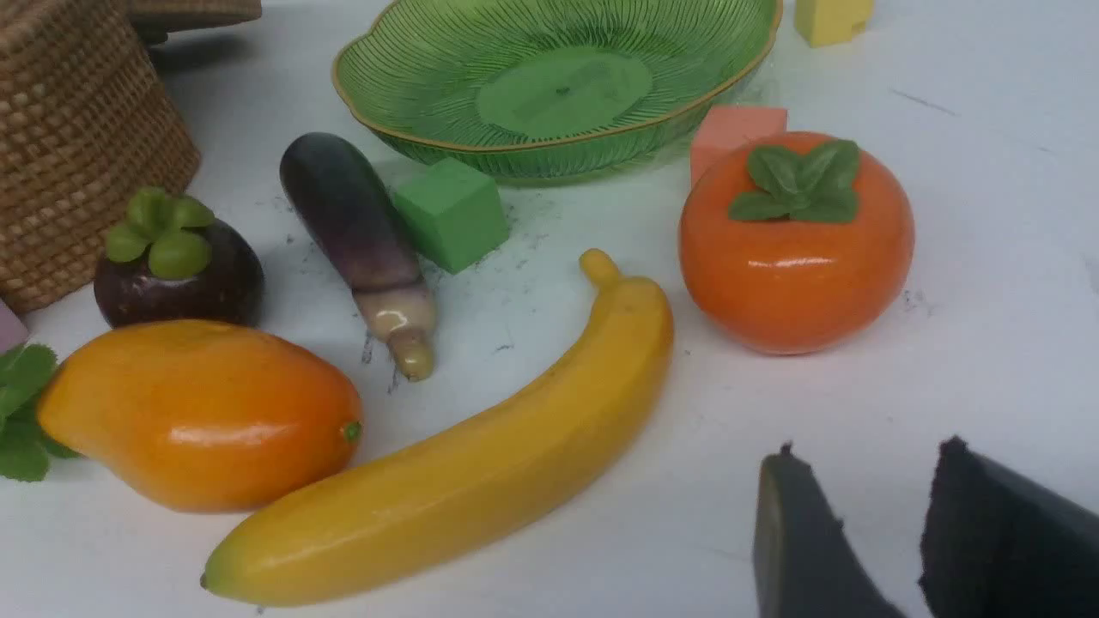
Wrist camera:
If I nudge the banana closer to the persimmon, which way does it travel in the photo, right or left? right
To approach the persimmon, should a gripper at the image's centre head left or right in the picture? right
